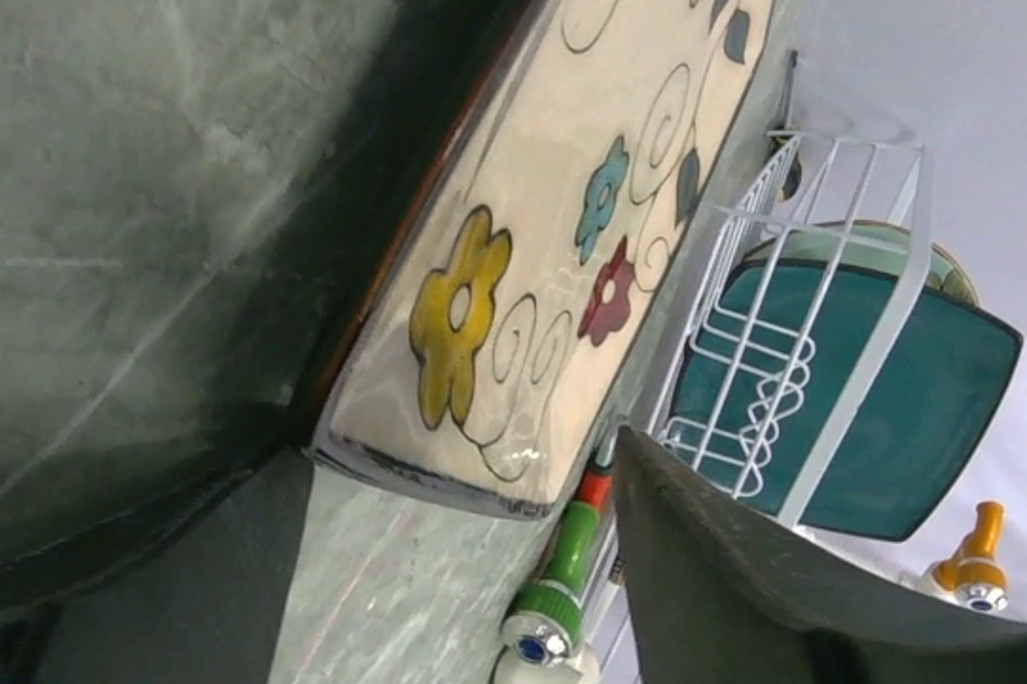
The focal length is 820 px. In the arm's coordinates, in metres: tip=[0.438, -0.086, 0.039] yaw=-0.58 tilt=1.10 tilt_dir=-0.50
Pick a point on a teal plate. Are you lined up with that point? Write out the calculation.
Teal plate: pixel (940, 387)
Where the gripper would land if it went straight down: (403, 419)
Error right in the picture ≈ 0.331 m
Error up in the picture ≈ -0.251 m (measured in the arm's xy plane; from this camera angle, the point appears above the landing spot)
Picture right, in the arm's axes = (cos(yaw), sin(yaw)) = (cos(-0.58), sin(-0.58)) = (0.836, -0.548)
Picture up, in the arm's axes = (-sin(yaw), cos(yaw)) = (0.548, 0.836)
Move = error right × picture right + error up × picture up = 0.331 × (0.836, -0.548) + (-0.251) × (0.548, 0.836) = (0.139, -0.391) m
Target = tip + move = (0.438, -0.086) + (0.139, -0.391) = (0.577, -0.477) m
Length of the move = √(0.139² + (-0.391)²) = 0.415 m
Lined up (within 0.02 m)? 0.415 ≥ 0.02, so no
